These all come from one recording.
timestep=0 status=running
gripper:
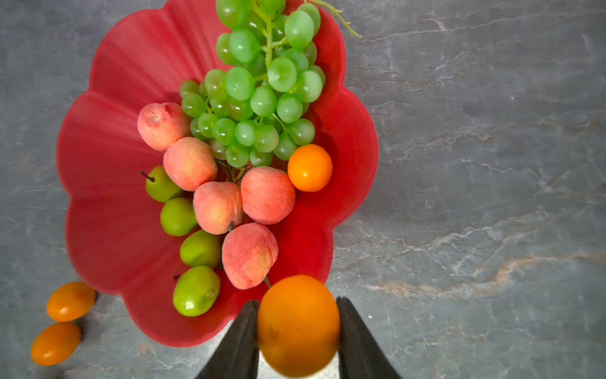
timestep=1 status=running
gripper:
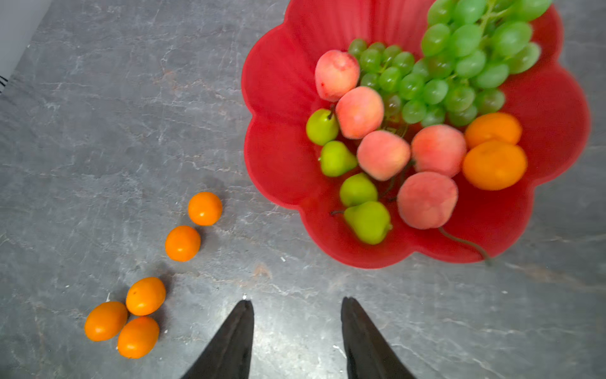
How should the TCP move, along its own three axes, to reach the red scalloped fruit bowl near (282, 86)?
1.7 cm left, 7.9 cm up and 16.9 cm forward

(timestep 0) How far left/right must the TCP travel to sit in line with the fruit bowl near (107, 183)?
17.1 cm left

